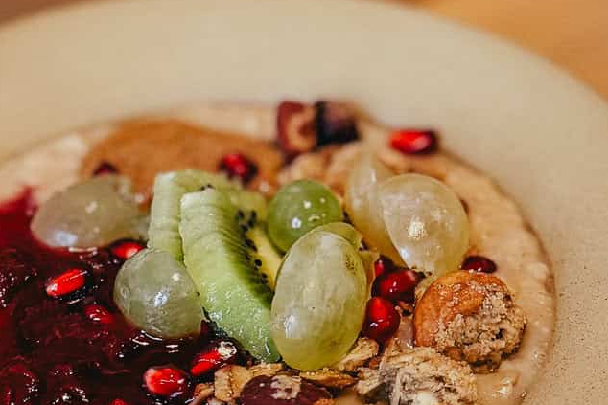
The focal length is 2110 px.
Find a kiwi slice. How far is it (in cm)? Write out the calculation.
Location: (227, 266)
Edge pixels: (202, 190), (259, 358)
Size in pixels = √((259 - 202)² + (358 - 190)²) = 177 px
Physical size ≈ 3.7 cm
Distance from the camera = focal length · physical size / size in pixels = 2110 · 3.7 / 177 = 44.1 cm
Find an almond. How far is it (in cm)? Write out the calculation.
Location: (470, 318)
Edge pixels: (416, 304), (523, 331)
Size in pixels = √((523 - 416)² + (331 - 304)²) = 110 px
Physical size ≈ 2.2 cm
Distance from the camera = focal length · physical size / size in pixels = 2110 · 2.2 / 110 = 42.2 cm
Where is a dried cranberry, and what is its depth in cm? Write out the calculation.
Location: (281, 404)
Edge pixels: (238, 404), (328, 400)
Size in pixels = √((328 - 238)² + (404 - 400)²) = 90 px
Physical size ≈ 1.7 cm
Distance from the camera = focal length · physical size / size in pixels = 2110 · 1.7 / 90 = 39.9 cm
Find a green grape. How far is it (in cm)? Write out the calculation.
Location: (318, 301)
Edge pixels: (305, 369), (333, 233)
Size in pixels = √((333 - 305)² + (369 - 233)²) = 139 px
Physical size ≈ 2.8 cm
Distance from the camera = focal length · physical size / size in pixels = 2110 · 2.8 / 139 = 42.5 cm
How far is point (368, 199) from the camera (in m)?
0.454
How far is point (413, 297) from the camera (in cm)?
44.2
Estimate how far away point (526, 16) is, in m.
0.608
